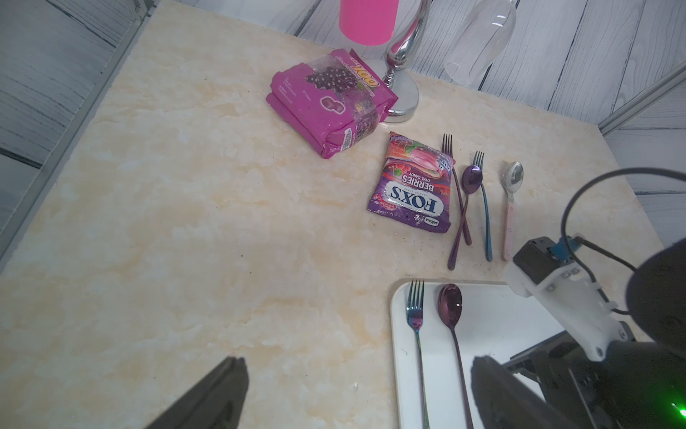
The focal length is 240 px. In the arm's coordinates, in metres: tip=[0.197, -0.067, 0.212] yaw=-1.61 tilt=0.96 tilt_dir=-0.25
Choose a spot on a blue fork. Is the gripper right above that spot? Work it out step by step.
Blue fork: at (415, 295)
Going straight down, the gripper lands at: (299, 353)
Gap right in the picture: about 0.146 m
Gap up in the picture: about 0.062 m
Picture right, in the arm's axes = (cos(yaw), sin(yaw)) = (cos(-1.61), sin(-1.61)) = (-0.039, -0.999)
Picture up, in the arm's axes = (-sin(yaw), cos(yaw)) = (0.999, -0.039)
Move = gap right * picture right + gap up * picture up = 0.146 * (-0.039, -0.999) + 0.062 * (0.999, -0.039) = (0.056, -0.148) m
New position = tip + move = (0.197, -0.067) + (0.056, -0.148) = (0.253, -0.215) m
Length of the move = sqrt(0.056^2 + (-0.148)^2) = 0.158 m
Lined up (within 0.02 m)? 0.158 >= 0.02, so no
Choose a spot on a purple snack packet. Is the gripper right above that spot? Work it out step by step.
Purple snack packet: at (329, 95)
Going straight down, the gripper lands at: (299, 353)
Gap right in the picture: about 0.011 m
Gap up in the picture: about 0.310 m
Picture right, in the arm's axes = (cos(yaw), sin(yaw)) = (cos(-1.61), sin(-1.61)) = (-0.039, -0.999)
Picture up, in the arm's axes = (-sin(yaw), cos(yaw)) = (0.999, -0.039)
Move = gap right * picture right + gap up * picture up = 0.011 * (-0.039, -0.999) + 0.310 * (0.999, -0.039) = (0.309, -0.023) m
New position = tip + move = (0.197, -0.067) + (0.309, -0.023) = (0.506, -0.090) m
Length of the move = sqrt(0.309^2 + (-0.023)^2) = 0.310 m
Lined up (within 0.02 m)? 0.310 >= 0.02, so no
